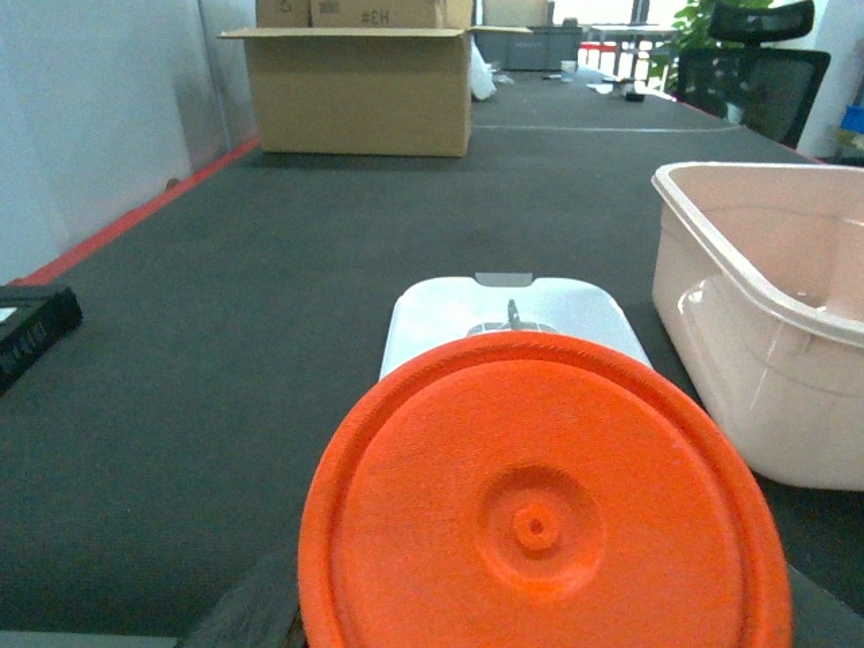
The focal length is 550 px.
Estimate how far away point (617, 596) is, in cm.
6.4
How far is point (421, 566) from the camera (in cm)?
6.5
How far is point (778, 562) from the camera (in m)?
0.06
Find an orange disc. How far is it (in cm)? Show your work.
Pixel: (523, 492)
Edges: (311, 490), (758, 490)
Size in pixels = 758 - 311 = 447 px
True size ≈ 5.5 cm
Distance = focal length × true size / size in pixels = 550 × 5.5 / 447 = 6.8 cm
